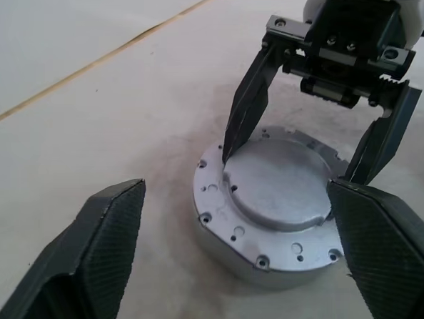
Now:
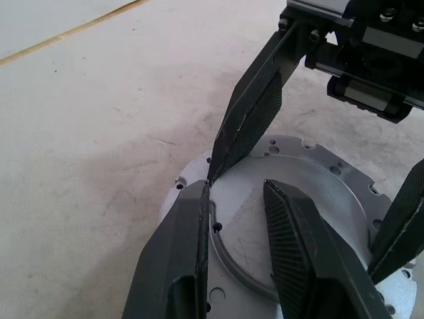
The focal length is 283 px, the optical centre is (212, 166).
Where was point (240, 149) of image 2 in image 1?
[243, 138]
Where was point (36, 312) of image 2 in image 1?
hidden
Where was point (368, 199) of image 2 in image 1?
[334, 163]
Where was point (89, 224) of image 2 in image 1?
hidden
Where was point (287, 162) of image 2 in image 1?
[277, 145]
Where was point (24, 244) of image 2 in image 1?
hidden
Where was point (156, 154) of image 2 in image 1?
[181, 149]
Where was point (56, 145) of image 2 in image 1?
[105, 148]
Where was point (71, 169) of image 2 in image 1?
[120, 164]
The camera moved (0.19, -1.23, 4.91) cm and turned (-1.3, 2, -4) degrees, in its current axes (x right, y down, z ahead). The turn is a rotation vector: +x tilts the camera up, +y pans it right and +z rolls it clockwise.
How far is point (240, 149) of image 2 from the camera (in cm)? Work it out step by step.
In image 1: (243, 138)
Lens distortion: small
Corrected for the turn = (243, 138) rotated by (1.3, -2, 4) degrees = (235, 133)
Disparity in y = 133 - 149 = -16 px
Pixels from centre = 133 - 166 = -33 px
Depth = (focal length × move down - pixels from centre × move ahead) / disparity = (283 × (-1.23) - (-33) × 4.91) / (-16) = (-348.09 - (-162.03)) / (-16) = -186.06 / (-16) = 11.6 cm
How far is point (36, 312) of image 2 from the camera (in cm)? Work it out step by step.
In image 1: hidden, so can't triangulate
Depth by eye ≈ 10.2 cm
